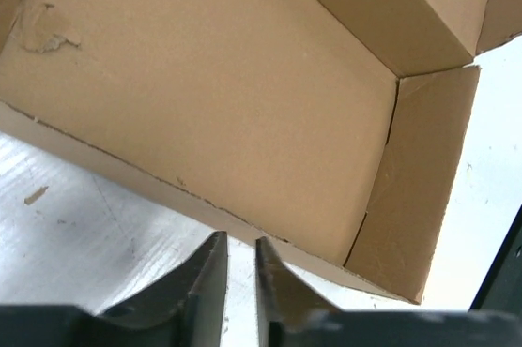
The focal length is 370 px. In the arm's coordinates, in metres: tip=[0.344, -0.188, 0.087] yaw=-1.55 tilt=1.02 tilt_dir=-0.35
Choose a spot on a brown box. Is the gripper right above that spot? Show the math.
Brown box: at (211, 91)
Spot straight below the gripper: (180, 233)
Gap right in the picture ≈ 0.018 m
Gap up in the picture ≈ 0.085 m
Picture right, in the arm's axes = (cos(yaw), sin(yaw)) = (cos(-1.55), sin(-1.55)) = (0.021, -1.000)
Picture up, in the arm's axes = (-sin(yaw), cos(yaw)) = (1.000, 0.021)
Move = gap right × picture right + gap up × picture up = 0.018 × (0.021, -1.000) + 0.085 × (1.000, 0.021) = (0.085, -0.016) m
Goal = tip + move = (0.344, -0.188) + (0.085, -0.016) = (0.429, -0.204) m
Distance to move = √(0.085² + (-0.016)²) = 0.086 m
Lined up (within 0.02 m)? 0.086 ≥ 0.02, so no
